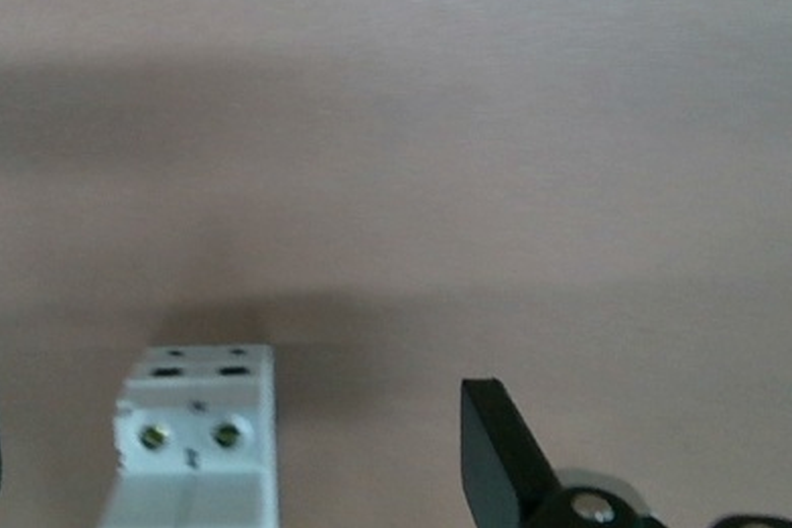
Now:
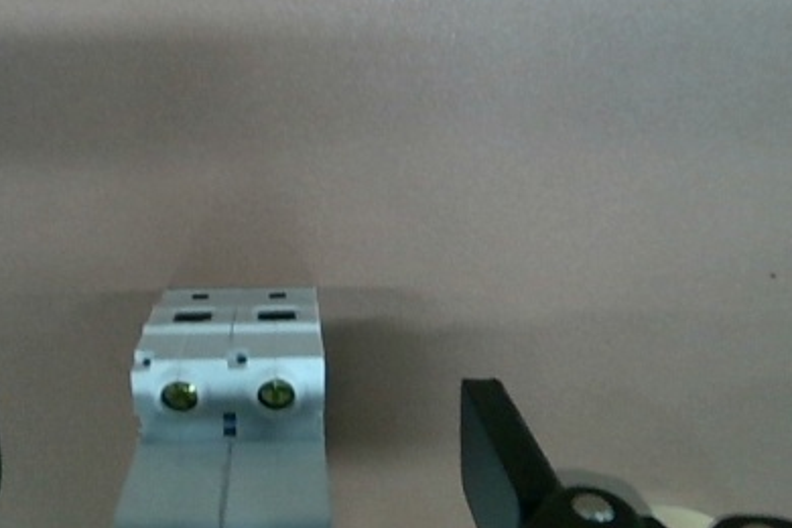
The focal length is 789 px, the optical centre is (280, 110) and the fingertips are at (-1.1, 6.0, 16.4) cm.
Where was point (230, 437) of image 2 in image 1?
[190, 468]
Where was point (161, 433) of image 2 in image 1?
[138, 464]
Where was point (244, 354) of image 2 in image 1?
[205, 403]
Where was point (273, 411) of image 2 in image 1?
[225, 447]
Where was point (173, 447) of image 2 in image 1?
[147, 475]
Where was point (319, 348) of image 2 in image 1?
[266, 396]
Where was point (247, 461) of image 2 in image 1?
[203, 486]
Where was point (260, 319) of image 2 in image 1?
[219, 374]
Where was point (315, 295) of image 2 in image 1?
[266, 350]
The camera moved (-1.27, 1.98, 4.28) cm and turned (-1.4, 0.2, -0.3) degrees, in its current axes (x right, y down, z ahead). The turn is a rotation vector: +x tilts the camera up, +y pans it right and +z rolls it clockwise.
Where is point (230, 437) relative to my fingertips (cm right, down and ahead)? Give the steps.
In image 1: (190, 468)
Lens distortion: small
Corrected for the turn = (190, 468) rotated by (1.4, -0.2, 0.3) degrees = (186, 445)
Parallax in x = 186 - 230 = -44 px
Pixels from centre = 186 - 280 = -94 px
Depth = (focal length * move right - pixels from centre * move ahead) / parallax = (789 * (-1.27) - (-94) * 4.28) / (-44) = (-1002.03 - (-402.32)) / (-44) = -599.71 / (-44) = 13.6 cm
Right of the camera = (x - centre x) * depth / focal length = (230 - 280) * 13.6 / 789 = -0.9 cm
Down from the camera = (y - centre y) * depth / focal length = (437 - 110) * 13.6 / 789 = 5.6 cm
Offset = (right, down, depth) - fingertips = (-0.9, 5.6, 13.6) - (-1.1, 6.0, 16.4) = (0.2, -0.4, -2.8) cm
If I closed now, would that point be between the fingertips? maybe
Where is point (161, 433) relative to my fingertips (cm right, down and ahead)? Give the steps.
In image 1: (138, 464)
Lens distortion: small
Corrected for the turn = (138, 464) rotated by (1.4, -0.2, 0.3) degrees = (135, 441)
Parallax in x = 135 - 161 = -26 px
Pixels from centre = 135 - 280 = -145 px
Depth = (focal length * move right - pixels from centre * move ahead) / parallax = (789 * (-1.27) - (-145) * 4.28) / (-26) = (-1002.03 - (-620.6)) / (-26) = -381.43 / (-26) = 14.7 cm
Right of the camera = (x - centre x) * depth / focal length = (161 - 280) * 14.7 / 789 = -2.2 cm
Down from the camera = (y - centre y) * depth / focal length = (433 - 110) * 14.7 / 789 = 6.0 cm
Offset = (right, down, depth) - fingertips = (-2.2, 6.0, 14.7) - (-1.1, 6.0, 16.4) = (-1.1, 0.0, -1.7) cm
If I closed now, would that point be between the fingertips? yes
